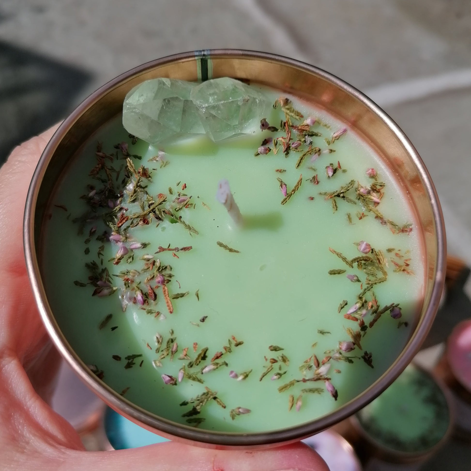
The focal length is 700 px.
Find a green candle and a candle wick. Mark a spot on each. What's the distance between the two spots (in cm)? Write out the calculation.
Green candle: pixel (234, 270), depth ≈ 13.2 cm
Candle wick: pixel (229, 201), depth ≈ 12.1 cm
Gap in the image plane ≈ 1.3 cm
Depth gap = 13.2 − 12.1 = 1.1 cm
Distance = √(gap in the image plane² + depth gap²) = √(1.3² + 1.1²) = 1.7 cm
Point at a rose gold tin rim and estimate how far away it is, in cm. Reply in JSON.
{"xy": [190, 431], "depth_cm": 11.5}
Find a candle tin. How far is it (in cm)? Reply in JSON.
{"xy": [287, 83], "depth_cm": 14.5}
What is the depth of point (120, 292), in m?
0.133
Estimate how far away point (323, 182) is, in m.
0.141
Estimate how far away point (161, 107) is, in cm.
13.6
